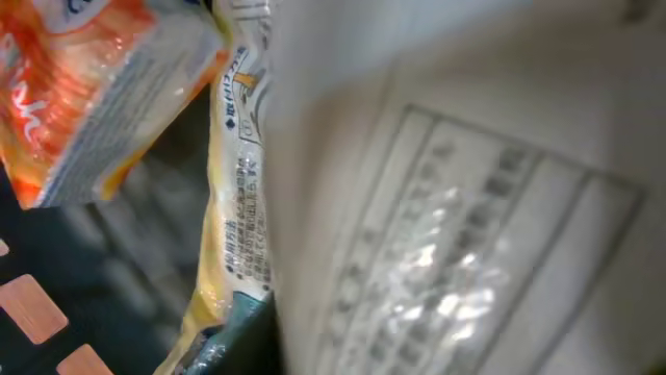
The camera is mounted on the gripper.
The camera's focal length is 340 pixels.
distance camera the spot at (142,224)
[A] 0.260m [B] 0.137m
B
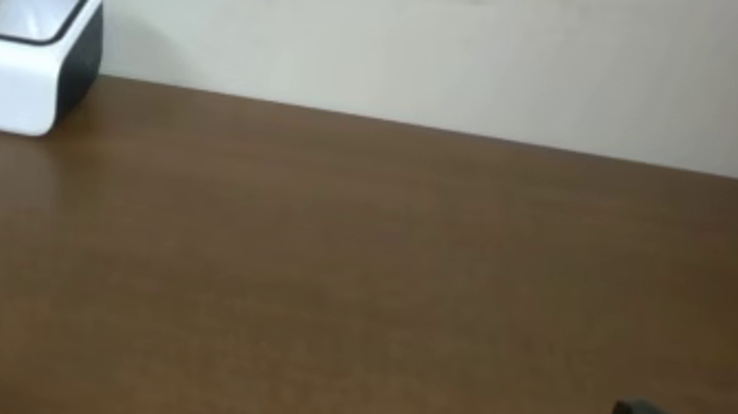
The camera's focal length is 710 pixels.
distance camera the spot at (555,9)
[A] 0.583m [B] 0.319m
A
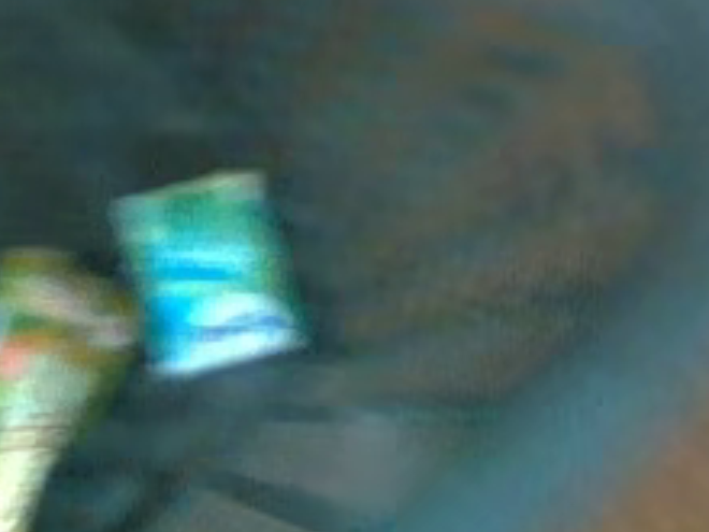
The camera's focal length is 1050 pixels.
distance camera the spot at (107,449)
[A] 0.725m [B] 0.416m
B
